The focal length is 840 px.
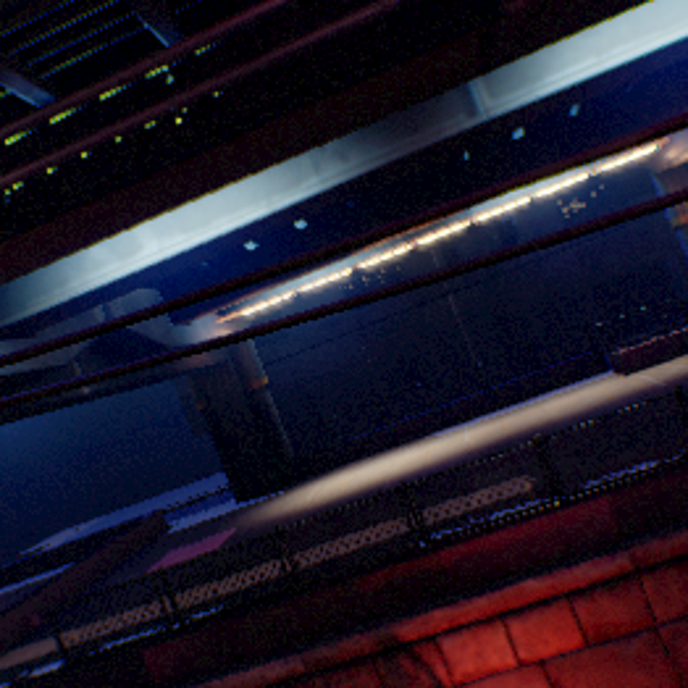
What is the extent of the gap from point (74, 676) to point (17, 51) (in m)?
12.0

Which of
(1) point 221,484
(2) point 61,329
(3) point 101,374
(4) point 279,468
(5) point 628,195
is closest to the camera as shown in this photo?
(3) point 101,374

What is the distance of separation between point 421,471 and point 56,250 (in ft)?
62.1

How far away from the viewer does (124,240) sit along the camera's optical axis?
15.9 m

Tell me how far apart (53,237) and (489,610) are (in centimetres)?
945

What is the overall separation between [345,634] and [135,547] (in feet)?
73.9

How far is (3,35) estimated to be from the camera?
8821 mm

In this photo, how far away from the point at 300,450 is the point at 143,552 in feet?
65.1

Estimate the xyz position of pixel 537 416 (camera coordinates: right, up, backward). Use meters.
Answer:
(6.99, -2.71, -30.92)

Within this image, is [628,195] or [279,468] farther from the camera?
[628,195]

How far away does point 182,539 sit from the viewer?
33.6 meters

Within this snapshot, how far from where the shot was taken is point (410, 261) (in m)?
47.3

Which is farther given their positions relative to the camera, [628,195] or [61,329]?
[628,195]

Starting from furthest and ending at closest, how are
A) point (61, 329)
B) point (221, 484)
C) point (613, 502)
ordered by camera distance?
1. point (221, 484)
2. point (61, 329)
3. point (613, 502)

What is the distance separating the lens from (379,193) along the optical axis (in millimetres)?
26320

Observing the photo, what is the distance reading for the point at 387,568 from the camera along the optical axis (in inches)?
597

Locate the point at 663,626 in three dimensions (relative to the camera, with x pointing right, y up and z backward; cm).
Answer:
(538, -482, -1439)

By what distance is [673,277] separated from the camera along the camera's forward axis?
157ft

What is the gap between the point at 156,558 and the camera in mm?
31549

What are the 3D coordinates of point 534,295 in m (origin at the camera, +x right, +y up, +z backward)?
(10.61, 2.62, -47.68)

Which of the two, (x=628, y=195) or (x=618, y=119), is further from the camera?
(x=628, y=195)

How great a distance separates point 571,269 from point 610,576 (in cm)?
3358

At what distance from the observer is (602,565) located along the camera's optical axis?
14282 millimetres
